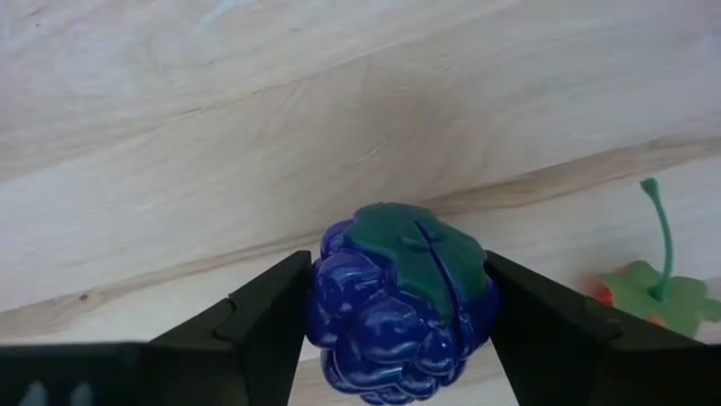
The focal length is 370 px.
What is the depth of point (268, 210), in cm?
12.1
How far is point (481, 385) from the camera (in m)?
0.129
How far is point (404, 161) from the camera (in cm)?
11.2
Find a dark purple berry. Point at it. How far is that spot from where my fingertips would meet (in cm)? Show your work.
Where the fingertips would meet: at (397, 269), depth: about 11.0 cm
Dark purple berry: at (400, 299), depth: about 7.7 cm
Forward = object depth - fingertip depth = 7.7 - 11.0 = -3.3 cm
Right of the fingertips: about -0.2 cm
Down from the fingertips: about 0.1 cm
Total distance = sqrt(forward^2 + right^2 + down^2) = sqrt((-3.3)^2 + (-0.2)^2 + 0.1^2) = 3.3 cm
